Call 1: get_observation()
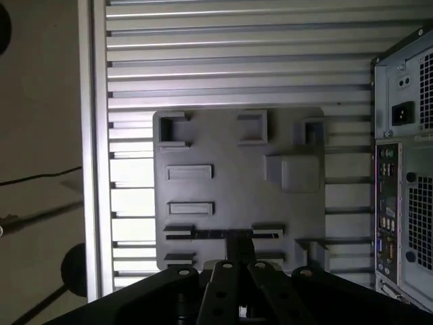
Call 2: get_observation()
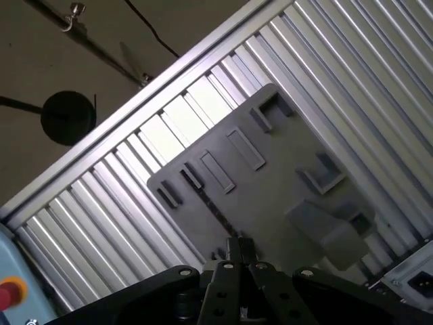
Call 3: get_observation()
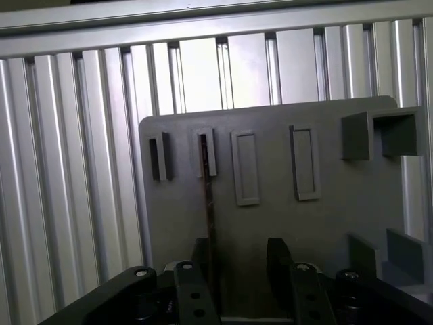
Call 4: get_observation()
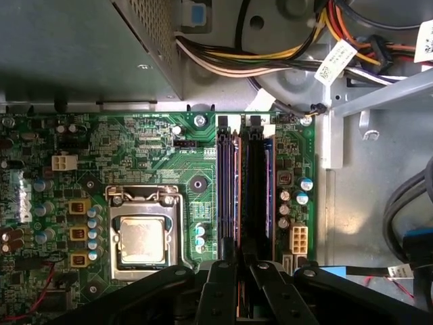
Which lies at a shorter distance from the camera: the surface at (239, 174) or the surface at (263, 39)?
the surface at (239, 174)
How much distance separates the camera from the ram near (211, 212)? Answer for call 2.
13.3 inches
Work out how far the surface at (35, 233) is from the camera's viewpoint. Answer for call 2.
14.0 inches
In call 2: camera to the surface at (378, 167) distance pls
13.3 inches
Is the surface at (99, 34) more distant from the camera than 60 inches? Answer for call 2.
no
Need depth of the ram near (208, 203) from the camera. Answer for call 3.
8.2 inches
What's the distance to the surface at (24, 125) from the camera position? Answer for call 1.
46.2 inches
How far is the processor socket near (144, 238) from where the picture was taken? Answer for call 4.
7.2 inches
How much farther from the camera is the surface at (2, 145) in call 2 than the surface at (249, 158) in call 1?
35.1 inches
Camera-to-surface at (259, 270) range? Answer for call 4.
4.5 inches
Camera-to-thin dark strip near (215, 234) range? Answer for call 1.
13.2 inches
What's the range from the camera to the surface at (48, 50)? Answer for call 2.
46.3 inches
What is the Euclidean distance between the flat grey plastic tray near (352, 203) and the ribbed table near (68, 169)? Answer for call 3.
9.2 inches
